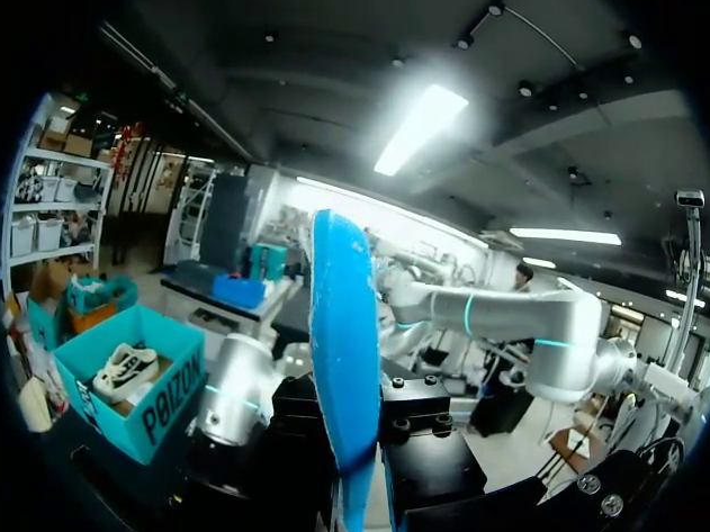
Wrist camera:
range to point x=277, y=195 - 438 cm
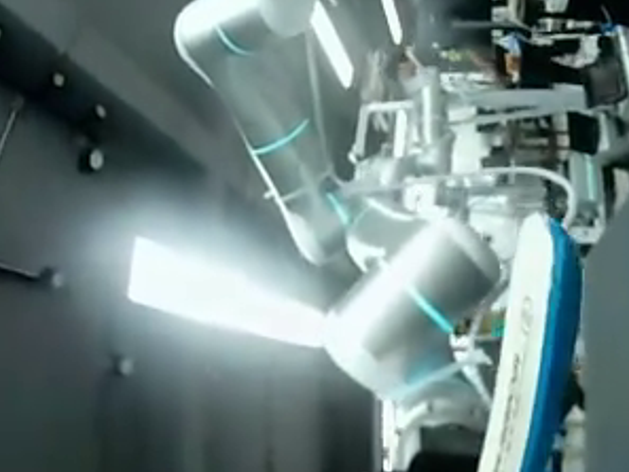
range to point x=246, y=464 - 344 cm
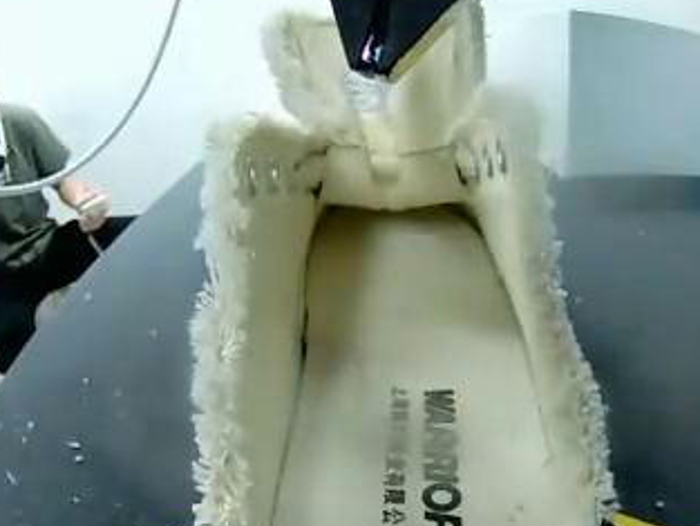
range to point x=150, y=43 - 141 cm
